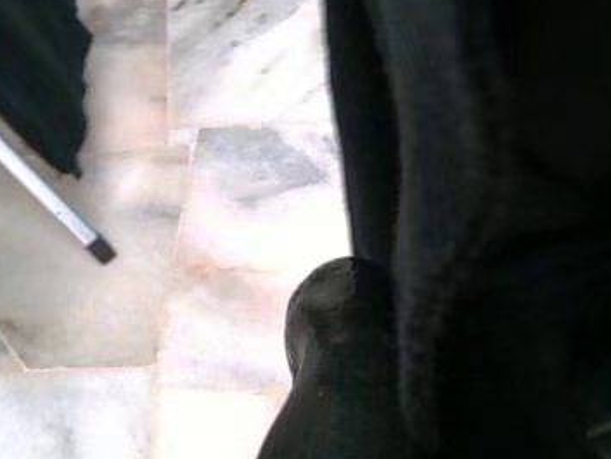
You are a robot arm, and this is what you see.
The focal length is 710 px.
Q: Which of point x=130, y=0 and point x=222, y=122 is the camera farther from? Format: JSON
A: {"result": "point x=130, y=0"}
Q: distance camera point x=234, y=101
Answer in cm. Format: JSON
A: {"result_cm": 98.0}
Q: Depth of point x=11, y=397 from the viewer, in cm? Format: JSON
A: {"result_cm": 85.3}
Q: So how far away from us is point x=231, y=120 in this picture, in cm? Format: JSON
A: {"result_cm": 96.6}
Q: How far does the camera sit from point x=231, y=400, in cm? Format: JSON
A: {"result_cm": 79.5}
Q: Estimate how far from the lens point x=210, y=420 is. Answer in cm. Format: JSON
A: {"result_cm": 79.0}
